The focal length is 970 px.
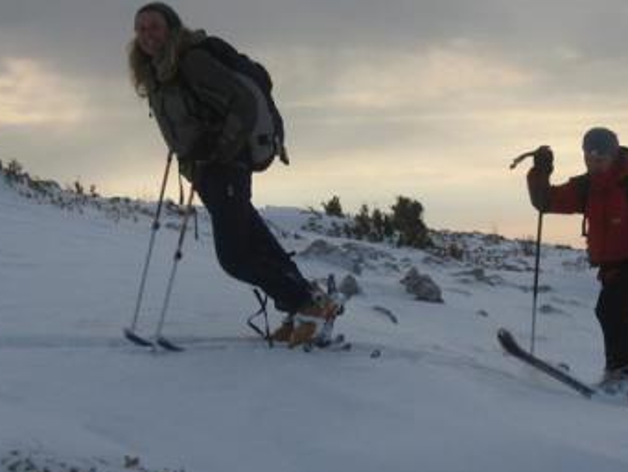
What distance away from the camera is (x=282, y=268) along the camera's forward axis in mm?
6317

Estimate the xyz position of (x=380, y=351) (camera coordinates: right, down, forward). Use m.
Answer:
(0.43, 0.75, 6.40)

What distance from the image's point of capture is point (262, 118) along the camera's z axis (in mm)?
5943

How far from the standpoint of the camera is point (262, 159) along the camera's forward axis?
6064 mm

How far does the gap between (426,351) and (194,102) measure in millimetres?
2340

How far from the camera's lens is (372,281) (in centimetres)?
1145

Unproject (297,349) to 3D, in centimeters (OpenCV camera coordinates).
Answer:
(-10, 72, 624)

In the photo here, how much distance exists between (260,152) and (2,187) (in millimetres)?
8231

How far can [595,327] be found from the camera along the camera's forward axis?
11.6 metres

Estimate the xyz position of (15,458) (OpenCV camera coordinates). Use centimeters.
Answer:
(-125, 92, 420)

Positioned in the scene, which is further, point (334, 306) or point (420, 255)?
point (420, 255)

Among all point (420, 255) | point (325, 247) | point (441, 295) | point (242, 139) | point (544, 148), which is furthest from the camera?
point (420, 255)

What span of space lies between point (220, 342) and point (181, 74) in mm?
1747

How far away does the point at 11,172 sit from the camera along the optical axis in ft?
46.0

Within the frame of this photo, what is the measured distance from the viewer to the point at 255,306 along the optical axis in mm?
7677

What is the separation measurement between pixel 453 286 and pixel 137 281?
533 centimetres

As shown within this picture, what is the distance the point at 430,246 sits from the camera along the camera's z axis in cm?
1735

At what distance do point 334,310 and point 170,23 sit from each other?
2.10 meters

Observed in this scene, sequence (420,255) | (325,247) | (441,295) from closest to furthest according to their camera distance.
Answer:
1. (441,295)
2. (325,247)
3. (420,255)

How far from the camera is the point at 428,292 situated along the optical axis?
10617 mm

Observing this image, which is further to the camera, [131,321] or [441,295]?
[441,295]

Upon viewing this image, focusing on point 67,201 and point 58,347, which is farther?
point 67,201

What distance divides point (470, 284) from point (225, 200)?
7553 millimetres
